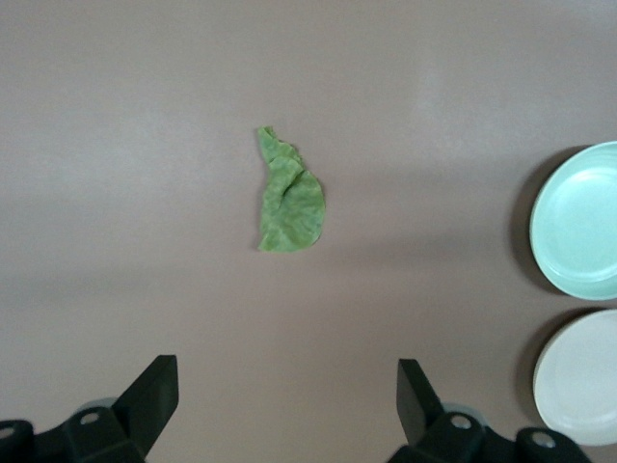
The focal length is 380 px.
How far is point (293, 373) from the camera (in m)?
0.49
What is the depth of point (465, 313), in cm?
49.3
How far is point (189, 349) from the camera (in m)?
0.48
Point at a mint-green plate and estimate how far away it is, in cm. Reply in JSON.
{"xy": [578, 220], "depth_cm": 47.2}
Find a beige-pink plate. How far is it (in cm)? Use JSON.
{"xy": [578, 375], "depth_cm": 51.4}
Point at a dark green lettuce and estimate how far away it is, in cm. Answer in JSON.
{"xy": [289, 197], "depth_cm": 44.0}
